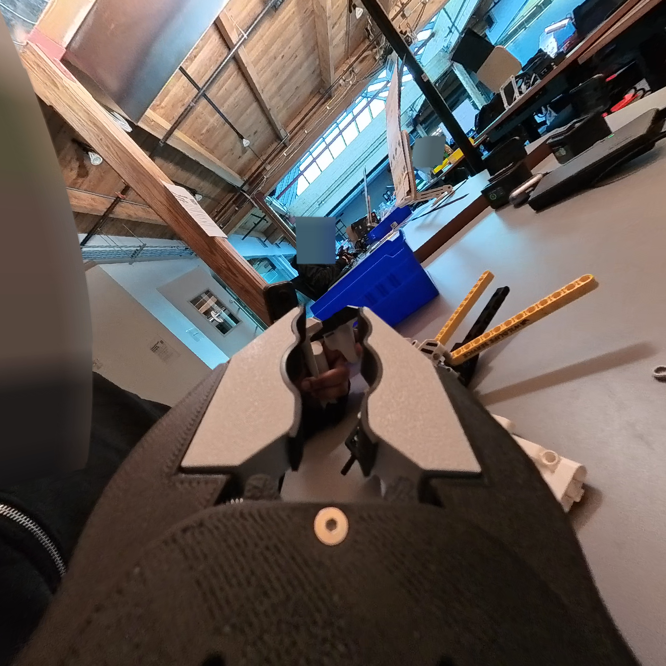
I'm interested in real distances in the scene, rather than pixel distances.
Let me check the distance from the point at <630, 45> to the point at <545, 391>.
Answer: Around 2.38 m.
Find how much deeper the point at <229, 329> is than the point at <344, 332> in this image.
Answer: Around 4.54 m.
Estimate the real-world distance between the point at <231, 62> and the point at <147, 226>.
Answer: Around 2.63 m.
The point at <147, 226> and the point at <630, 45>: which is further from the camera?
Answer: The point at <147, 226>.
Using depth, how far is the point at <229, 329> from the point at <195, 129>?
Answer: Around 2.91 m.
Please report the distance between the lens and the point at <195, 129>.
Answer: Around 3.86 m.
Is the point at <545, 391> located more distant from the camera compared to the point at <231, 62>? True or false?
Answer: False.
